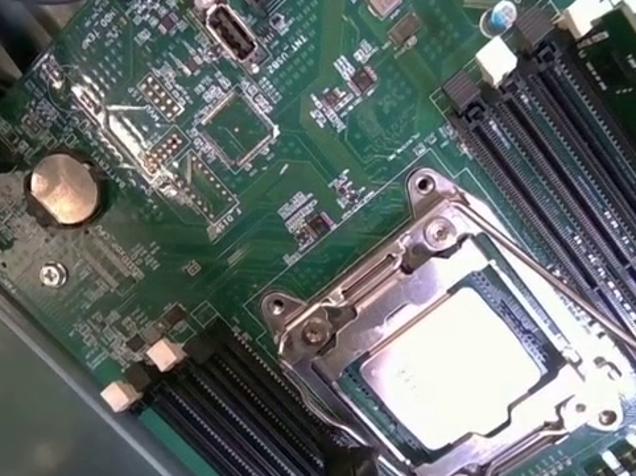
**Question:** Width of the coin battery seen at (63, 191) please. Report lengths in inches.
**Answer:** around 0.8 inches

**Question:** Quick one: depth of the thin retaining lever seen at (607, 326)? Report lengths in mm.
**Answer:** around 133 millimetres

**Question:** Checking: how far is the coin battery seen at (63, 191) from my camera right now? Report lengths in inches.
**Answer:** around 5.8 inches

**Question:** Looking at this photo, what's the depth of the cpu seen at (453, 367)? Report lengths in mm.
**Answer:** around 154 millimetres

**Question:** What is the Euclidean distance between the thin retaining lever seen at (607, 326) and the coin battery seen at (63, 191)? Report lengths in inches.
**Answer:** around 6.0 inches

